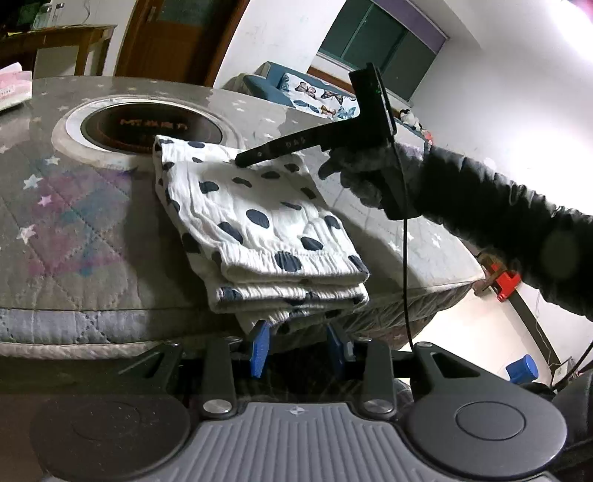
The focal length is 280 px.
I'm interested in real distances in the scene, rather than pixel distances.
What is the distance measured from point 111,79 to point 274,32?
194.5cm

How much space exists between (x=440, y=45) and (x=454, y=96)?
0.956 m

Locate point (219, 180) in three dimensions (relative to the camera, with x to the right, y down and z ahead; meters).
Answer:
(-0.073, -0.075, 0.237)

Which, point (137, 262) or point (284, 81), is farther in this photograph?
point (284, 81)

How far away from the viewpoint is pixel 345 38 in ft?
7.890

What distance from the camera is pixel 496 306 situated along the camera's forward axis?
7.006 ft

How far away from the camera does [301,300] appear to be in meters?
0.190

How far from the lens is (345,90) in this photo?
2.654 meters

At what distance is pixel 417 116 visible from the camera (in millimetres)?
3218

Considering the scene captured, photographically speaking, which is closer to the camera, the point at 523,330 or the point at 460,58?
the point at 523,330

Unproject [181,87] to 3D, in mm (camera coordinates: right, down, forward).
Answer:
(-284, -421, 521)

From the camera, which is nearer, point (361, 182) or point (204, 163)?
point (204, 163)

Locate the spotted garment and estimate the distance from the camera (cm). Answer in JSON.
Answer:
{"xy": [259, 223], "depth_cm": 21.3}

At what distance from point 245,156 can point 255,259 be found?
0.491 ft

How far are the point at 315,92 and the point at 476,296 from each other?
2.275 meters

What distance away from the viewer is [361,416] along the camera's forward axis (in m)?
0.061

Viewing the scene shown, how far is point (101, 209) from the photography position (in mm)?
186

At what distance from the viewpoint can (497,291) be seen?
232.1cm
